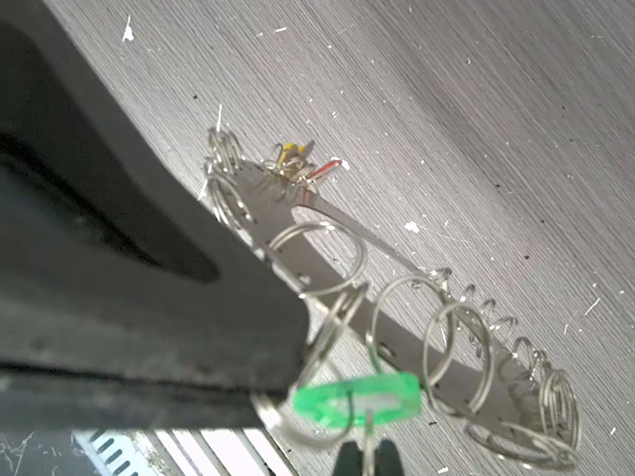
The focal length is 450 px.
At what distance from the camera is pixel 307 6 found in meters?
0.356

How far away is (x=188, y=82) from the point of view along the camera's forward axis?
1.237ft

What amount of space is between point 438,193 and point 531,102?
0.100m

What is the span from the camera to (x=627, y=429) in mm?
335

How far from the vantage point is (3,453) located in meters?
0.421

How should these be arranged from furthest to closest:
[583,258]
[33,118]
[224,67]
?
[224,67] → [583,258] → [33,118]

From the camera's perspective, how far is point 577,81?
32.3 centimetres

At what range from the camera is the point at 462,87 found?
1.112 feet

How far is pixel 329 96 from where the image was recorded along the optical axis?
1.175 ft

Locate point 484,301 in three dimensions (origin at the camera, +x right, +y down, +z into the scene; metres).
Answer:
(0.134, 0.048, 0.347)

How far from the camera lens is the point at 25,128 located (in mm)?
82

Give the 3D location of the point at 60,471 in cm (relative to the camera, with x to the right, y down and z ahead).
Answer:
(-21.0, 18.1, 41.3)

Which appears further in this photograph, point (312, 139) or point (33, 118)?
point (312, 139)

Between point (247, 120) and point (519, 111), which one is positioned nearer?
point (519, 111)

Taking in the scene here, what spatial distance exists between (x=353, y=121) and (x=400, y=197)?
0.069 meters

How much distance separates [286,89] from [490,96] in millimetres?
165

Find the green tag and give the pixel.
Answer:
[354,398]

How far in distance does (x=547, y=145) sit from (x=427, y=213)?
107 millimetres

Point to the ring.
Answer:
(406,357)
